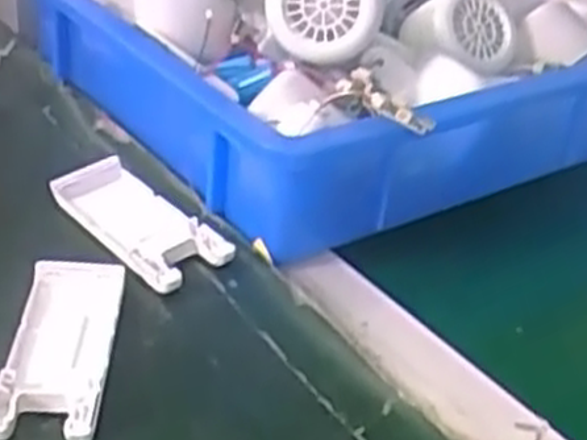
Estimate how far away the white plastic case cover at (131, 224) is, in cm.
48.6
